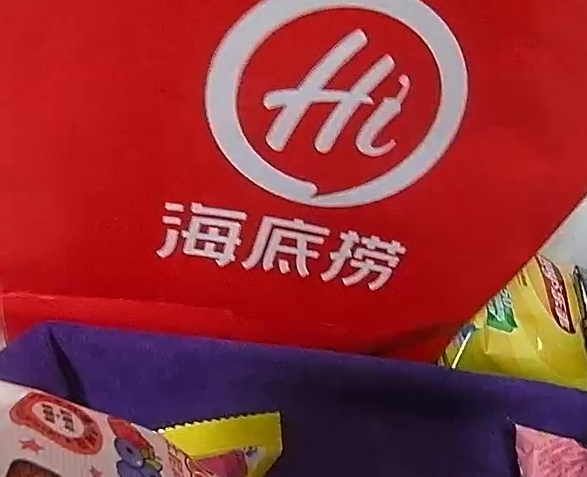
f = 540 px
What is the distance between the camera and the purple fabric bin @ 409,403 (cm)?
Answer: 25.9cm
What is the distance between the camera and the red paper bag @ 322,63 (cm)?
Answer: 15.9cm
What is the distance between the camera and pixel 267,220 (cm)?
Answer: 19.8cm
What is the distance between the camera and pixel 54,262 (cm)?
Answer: 19.3cm
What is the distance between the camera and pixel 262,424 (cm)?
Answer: 19.2cm
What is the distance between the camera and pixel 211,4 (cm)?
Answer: 14.1cm
